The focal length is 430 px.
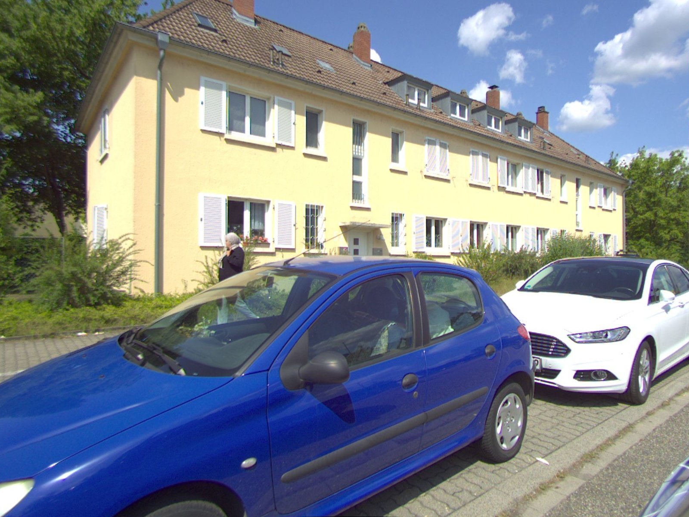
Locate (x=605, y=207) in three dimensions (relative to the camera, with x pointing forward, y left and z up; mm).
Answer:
(25670, -15822, 2956)

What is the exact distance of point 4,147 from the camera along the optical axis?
1775 centimetres

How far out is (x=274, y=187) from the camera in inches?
483

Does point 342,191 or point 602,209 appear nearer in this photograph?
point 342,191

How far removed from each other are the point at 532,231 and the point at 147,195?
17135 mm

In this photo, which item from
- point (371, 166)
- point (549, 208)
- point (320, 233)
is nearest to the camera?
point (320, 233)

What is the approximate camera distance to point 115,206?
11.9 meters

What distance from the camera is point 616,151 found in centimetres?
3438

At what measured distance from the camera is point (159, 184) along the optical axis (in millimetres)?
10364

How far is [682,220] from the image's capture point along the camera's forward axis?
3319 centimetres

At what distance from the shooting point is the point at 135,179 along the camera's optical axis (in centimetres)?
1008

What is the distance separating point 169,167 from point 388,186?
7.31 meters

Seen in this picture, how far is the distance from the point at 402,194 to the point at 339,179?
9.18 feet

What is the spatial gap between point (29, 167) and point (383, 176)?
50.5ft

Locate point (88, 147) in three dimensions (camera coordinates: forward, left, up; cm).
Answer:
(1657, 986, 414)

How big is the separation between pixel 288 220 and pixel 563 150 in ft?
63.7

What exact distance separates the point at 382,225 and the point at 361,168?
2.11 metres

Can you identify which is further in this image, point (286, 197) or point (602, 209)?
point (602, 209)

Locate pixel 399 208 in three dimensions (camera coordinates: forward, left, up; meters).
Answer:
(15.29, -1.99, 1.73)

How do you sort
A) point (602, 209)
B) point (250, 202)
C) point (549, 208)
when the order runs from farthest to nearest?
point (602, 209)
point (549, 208)
point (250, 202)

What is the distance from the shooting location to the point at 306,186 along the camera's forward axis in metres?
12.9

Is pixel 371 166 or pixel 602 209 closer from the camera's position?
pixel 371 166

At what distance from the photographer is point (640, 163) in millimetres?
31055
